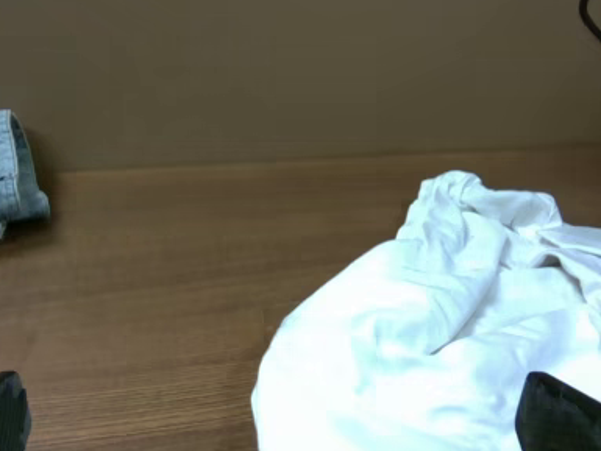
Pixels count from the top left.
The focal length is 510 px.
Q: What distance separates pixel <208, 233> from the camera? No need to be exact.
A: Roughly 19 inches
Q: Judging from the image, how far is pixel <208, 233> from pixel <355, 347>? No need to be exact.
A: Roughly 8 inches
Q: For pixel <308, 258> and pixel <86, 348>, which is farther from the camera?
A: Pixel <308, 258>
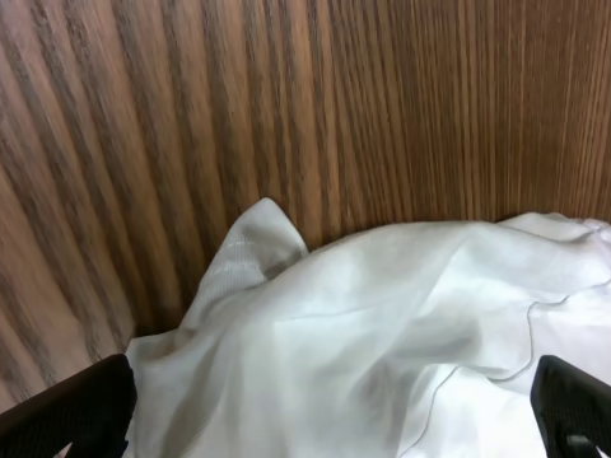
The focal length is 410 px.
Q: What distance separates pixel <313, 24> from the camera? No need to be exact.
A: Roughly 4 inches
Q: Judging from the image, how far is pixel <397, 112> from pixel <513, 356>? No need to be exact.
A: Roughly 3 inches
